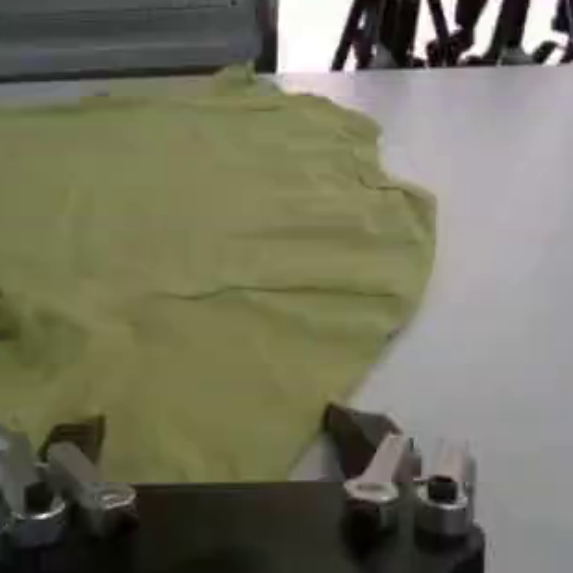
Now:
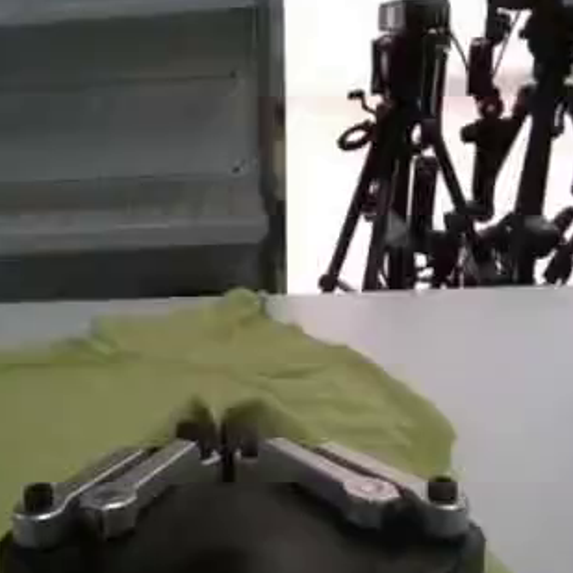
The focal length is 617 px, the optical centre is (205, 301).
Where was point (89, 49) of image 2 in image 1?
out of view
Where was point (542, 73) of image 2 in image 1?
out of view
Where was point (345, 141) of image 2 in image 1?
out of view
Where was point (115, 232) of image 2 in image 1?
[119, 53]
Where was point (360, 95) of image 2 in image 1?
out of view
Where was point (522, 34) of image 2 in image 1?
out of view
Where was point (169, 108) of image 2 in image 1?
out of view
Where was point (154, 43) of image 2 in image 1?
out of view
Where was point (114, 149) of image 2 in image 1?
out of view
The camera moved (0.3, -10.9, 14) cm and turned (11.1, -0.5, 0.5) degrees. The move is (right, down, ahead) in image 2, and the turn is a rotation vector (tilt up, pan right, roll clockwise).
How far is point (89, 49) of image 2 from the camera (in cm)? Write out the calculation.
Same point in image 1: out of view, so can't triangulate
Depth by eye ≈ 127.9 cm
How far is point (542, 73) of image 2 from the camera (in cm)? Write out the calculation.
Same point in image 1: out of view, so can't triangulate
Depth by eye ≈ 108.5 cm
